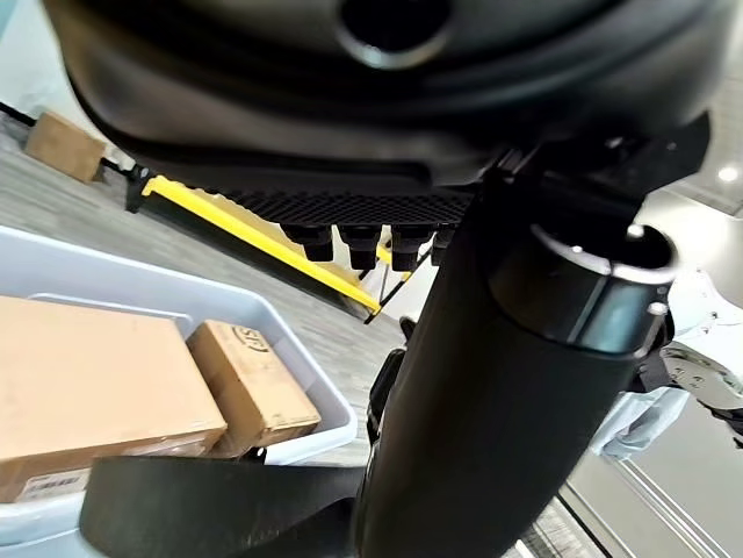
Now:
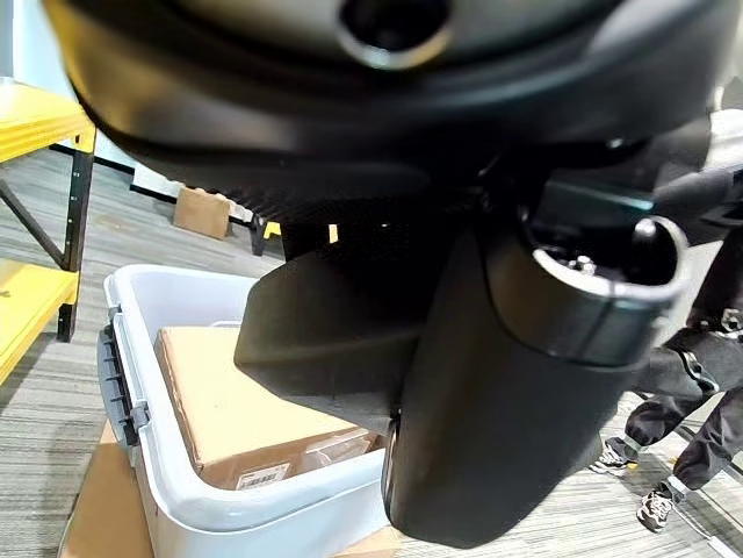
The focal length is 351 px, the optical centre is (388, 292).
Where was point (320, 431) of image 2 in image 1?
[149, 435]
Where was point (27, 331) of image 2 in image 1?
out of view
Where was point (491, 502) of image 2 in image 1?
on the gripper
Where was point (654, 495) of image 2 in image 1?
hidden
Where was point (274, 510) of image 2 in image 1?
[52, 526]
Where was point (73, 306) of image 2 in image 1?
out of view
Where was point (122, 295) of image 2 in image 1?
out of view
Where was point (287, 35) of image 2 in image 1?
on the gripper
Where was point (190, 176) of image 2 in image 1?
on the gripper
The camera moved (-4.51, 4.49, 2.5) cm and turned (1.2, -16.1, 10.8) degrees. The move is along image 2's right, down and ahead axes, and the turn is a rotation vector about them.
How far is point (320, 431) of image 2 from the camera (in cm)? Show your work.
In image 1: (149, 435)
Lens distortion: small
With the camera's turn undone = (149, 435) rotated by (-1.2, 16.1, -10.8) degrees = (298, 455)
Disparity in y = 455 - 431 = 24 px
Pixels from centre = 455 - 292 = 163 px
Depth = (focal length × move down - pixels from centre × move ahead) / disparity = (351 × 4.49 - 163 × 2.5) / 24 = (1575.99 - 407.5) / 24 = 1168.49 / 24 = 48.7 cm
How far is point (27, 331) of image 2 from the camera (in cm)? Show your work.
In image 1: out of view, so can't triangulate
Depth ≈ 67.2 cm
